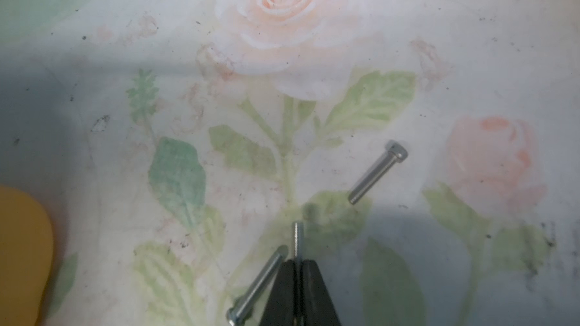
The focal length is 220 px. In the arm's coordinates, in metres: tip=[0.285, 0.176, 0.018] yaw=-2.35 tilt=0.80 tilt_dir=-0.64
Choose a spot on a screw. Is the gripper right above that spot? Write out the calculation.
Screw: at (394, 156)
Spot straight below the gripper: (295, 269)
Offset right in the picture ≈ 0.050 m
Offset up in the picture ≈ 0.048 m
Picture right, in the arm's axes = (cos(yaw), sin(yaw)) = (cos(-2.35), sin(-2.35)) = (-0.703, -0.711)
Picture up, in the arm's axes = (-sin(yaw), cos(yaw)) = (0.711, -0.703)
Move = offset right × picture right + offset up × picture up = 0.050 × (-0.703, -0.711) + 0.048 × (0.711, -0.703) = (-0.001, -0.069) m
Goal = tip + move = (0.285, 0.176) + (-0.001, -0.069) = (0.284, 0.107) m
Length of the move = √((-0.001)² + (-0.069)²) = 0.069 m
Lined up (within 0.02 m)? 0.069 ≥ 0.02, so no
